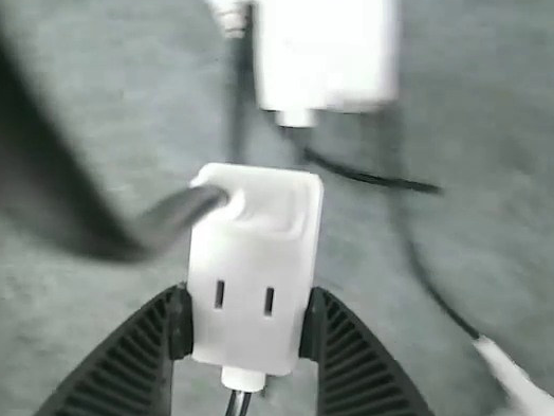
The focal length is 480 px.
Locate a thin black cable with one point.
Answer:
(386, 182)

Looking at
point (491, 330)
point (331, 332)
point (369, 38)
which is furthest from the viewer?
point (491, 330)

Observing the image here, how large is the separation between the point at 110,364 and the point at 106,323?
0.162 meters

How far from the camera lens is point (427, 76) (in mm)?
233

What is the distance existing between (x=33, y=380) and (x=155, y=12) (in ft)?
0.647

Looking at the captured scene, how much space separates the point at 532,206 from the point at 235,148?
14.7 cm

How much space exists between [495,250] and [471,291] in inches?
0.92

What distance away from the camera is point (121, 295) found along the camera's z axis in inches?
9.53

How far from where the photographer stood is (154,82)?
0.758ft

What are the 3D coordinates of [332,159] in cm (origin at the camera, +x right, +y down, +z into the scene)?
(2.7, -2.4, 23.6)

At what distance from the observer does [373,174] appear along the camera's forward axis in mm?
237

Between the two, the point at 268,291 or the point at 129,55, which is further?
the point at 129,55

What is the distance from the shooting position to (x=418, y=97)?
23.4cm

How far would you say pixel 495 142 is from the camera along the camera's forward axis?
0.237 metres

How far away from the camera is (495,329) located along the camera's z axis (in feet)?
0.807

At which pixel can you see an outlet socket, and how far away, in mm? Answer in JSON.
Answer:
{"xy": [256, 250], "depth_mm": 121}

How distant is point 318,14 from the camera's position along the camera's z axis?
0.208 m

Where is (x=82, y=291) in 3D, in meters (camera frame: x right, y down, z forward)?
(-0.100, 0.043, 0.242)

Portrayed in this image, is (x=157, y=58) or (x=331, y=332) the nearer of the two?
(x=331, y=332)
